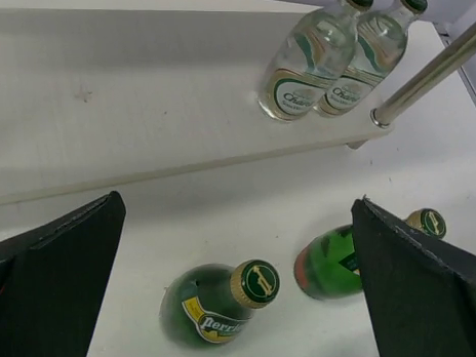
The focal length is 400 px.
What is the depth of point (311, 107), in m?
0.427
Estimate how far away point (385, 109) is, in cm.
49.9
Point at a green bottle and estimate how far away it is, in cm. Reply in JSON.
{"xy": [210, 302], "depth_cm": 27.5}
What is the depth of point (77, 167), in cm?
35.2
